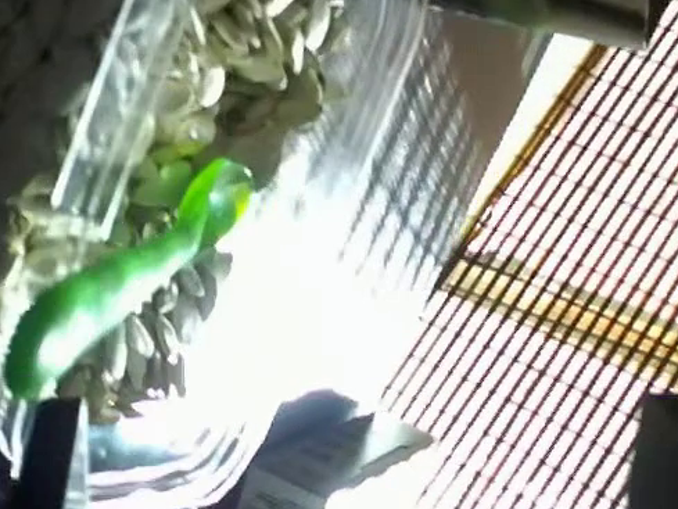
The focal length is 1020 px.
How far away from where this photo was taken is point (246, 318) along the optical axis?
13.92 inches

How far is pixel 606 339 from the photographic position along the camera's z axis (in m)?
1.373

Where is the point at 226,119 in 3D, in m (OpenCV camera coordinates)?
(-0.034, -0.040, 0.302)

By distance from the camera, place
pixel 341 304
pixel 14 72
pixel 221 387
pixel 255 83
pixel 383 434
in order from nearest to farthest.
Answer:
pixel 14 72 → pixel 255 83 → pixel 221 387 → pixel 341 304 → pixel 383 434

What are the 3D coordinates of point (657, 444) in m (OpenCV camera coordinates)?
(0.047, 0.029, 0.162)

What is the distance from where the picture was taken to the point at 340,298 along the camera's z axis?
23.10 inches

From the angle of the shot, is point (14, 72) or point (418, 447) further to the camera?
point (418, 447)

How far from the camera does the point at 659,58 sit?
58.19 inches

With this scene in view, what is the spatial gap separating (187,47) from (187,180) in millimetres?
41

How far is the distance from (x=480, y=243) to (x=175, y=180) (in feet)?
3.925

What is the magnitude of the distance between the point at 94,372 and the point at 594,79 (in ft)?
4.280

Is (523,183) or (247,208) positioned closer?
(247,208)

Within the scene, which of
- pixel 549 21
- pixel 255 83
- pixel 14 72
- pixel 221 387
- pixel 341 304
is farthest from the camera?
pixel 341 304

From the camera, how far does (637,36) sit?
467 millimetres

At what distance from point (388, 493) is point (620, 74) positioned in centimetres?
99.1

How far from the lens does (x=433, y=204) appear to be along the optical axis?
692 mm

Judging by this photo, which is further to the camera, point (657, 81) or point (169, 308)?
point (657, 81)

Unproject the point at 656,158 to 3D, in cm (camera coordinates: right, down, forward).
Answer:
(41.1, -12.4, 144.4)

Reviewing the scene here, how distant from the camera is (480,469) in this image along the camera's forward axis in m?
1.339

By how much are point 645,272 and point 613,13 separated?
99.8 centimetres

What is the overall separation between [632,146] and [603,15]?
1.039 metres

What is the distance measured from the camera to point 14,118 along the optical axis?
23.0 centimetres

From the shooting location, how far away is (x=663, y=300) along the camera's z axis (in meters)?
1.383
